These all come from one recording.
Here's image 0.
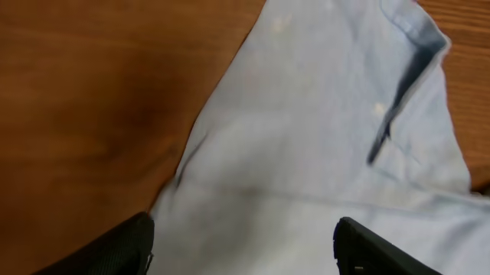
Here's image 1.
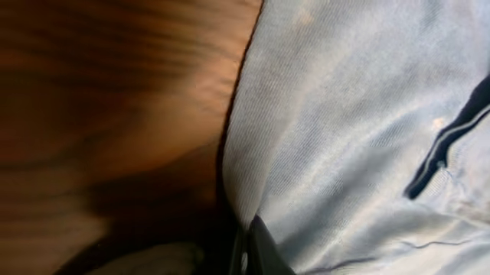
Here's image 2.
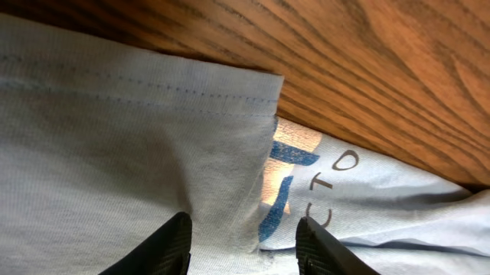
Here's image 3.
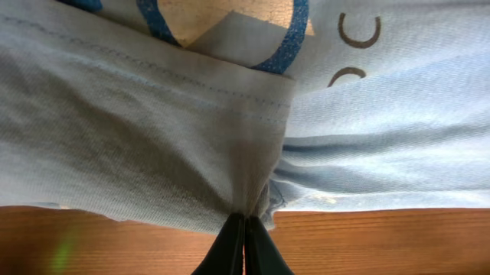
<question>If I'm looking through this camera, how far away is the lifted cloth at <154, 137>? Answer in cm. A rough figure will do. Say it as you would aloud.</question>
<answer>eleven centimetres</answer>
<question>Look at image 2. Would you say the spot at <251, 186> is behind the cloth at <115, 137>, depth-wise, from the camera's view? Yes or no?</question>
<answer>yes</answer>
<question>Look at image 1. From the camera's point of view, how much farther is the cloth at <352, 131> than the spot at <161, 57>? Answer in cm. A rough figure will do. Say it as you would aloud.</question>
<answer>four centimetres</answer>
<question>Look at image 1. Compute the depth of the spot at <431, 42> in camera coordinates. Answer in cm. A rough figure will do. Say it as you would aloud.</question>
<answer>ten centimetres</answer>
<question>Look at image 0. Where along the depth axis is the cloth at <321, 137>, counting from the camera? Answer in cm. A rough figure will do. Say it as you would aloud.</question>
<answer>sixteen centimetres</answer>
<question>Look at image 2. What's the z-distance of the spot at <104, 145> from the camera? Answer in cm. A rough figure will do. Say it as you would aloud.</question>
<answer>eight centimetres</answer>
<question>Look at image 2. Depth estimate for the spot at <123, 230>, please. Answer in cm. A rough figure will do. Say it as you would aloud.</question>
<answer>ten centimetres</answer>
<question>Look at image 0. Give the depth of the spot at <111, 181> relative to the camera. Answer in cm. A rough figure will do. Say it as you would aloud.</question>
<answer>fifteen centimetres</answer>
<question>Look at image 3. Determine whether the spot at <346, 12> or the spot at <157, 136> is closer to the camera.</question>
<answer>the spot at <346, 12></answer>
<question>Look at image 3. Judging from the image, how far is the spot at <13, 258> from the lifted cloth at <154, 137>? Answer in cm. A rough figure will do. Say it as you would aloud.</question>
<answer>eighteen centimetres</answer>
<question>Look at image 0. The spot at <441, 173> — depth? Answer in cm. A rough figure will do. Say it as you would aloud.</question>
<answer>eighteen centimetres</answer>
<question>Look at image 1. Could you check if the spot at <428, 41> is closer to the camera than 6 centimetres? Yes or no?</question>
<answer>no</answer>
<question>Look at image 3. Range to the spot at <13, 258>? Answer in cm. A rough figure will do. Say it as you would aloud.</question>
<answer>nineteen centimetres</answer>
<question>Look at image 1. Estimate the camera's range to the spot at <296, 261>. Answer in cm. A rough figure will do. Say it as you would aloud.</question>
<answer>twelve centimetres</answer>
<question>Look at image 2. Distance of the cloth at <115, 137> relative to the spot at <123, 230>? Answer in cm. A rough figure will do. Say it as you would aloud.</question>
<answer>four centimetres</answer>
